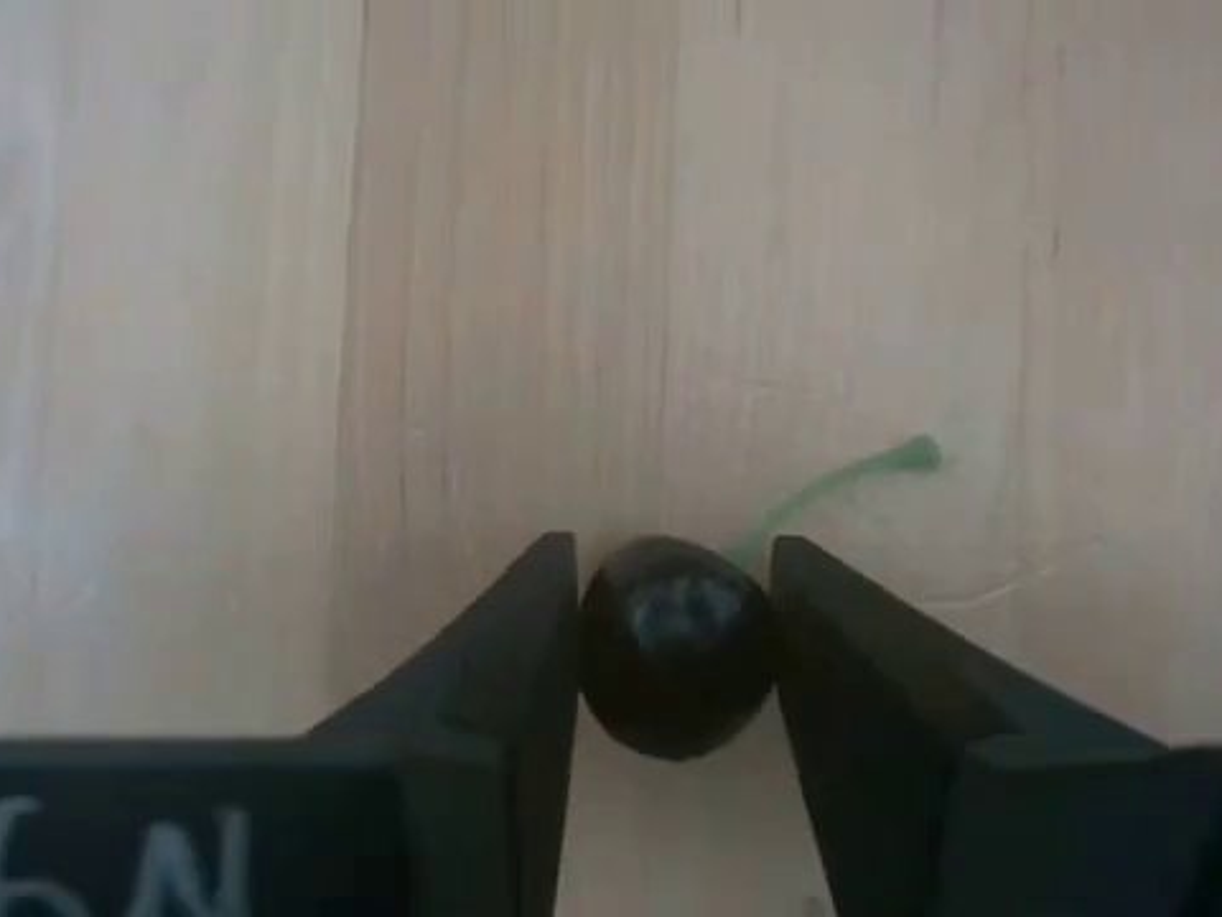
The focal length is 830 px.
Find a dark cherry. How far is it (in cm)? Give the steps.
Position in the image: (681, 625)
Opposite edges: (618, 740), (725, 561)
Size in pixels = √((725 - 618)² + (740 - 561)²) = 209 px
Real size ≈ 2.5 cm
Distance from the camera = focal length · real size / size in pixels = 830 · 2.5 / 209 = 9.9 cm
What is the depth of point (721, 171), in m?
0.113
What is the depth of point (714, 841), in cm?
10.9
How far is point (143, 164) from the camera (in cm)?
12.2
